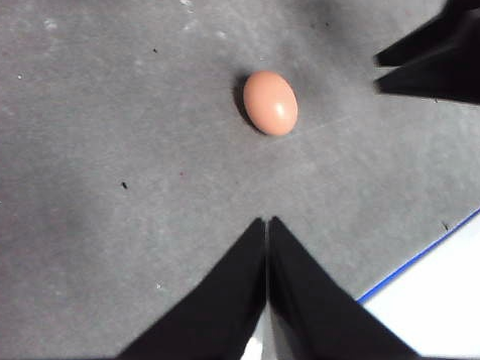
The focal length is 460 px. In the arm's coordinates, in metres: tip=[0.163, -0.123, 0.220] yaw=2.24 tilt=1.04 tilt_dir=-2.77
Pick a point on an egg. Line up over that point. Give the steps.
Egg: pixel (270, 102)
Going straight down, the gripper lands at: (116, 348)
Offset right in the image ≈ 0.083 m
Offset up in the image ≈ 0.183 m
Image right, in the arm's axes = (cos(yaw), sin(yaw)) = (cos(2.24), sin(2.24)) = (-0.620, 0.784)
Image up, in the arm's axes = (-sin(yaw), cos(yaw)) = (-0.784, -0.620)
Move = offset right * image right + offset up * image up = 0.083 * (-0.620, 0.784) + 0.183 * (-0.784, -0.620) = (-0.195, -0.048) m
Target = tip + move = (0.163, -0.123) + (-0.195, -0.048) = (-0.032, -0.171) m
Length of the move = sqrt((-0.195)^2 + (-0.048)^2) = 0.201 m
Lined up before the move (within 0.02 m)? 0.201 >= 0.02, so no
